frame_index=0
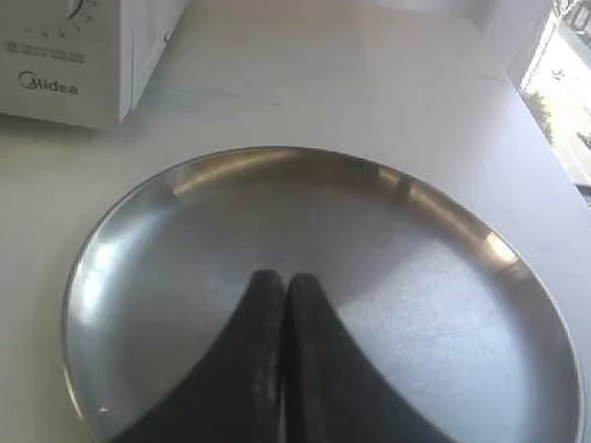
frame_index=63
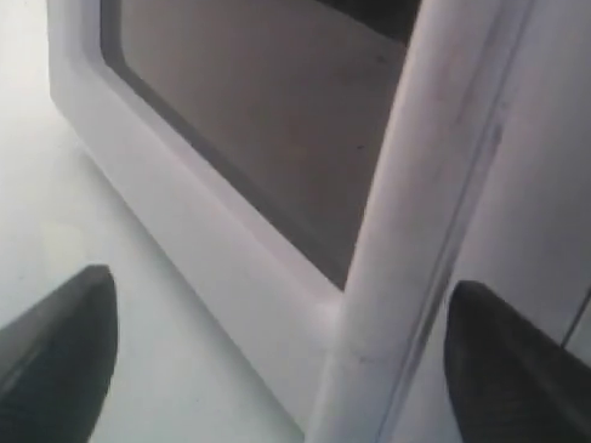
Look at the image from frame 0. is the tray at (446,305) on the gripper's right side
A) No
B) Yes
B
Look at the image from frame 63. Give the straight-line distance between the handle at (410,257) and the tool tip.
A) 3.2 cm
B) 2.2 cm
A
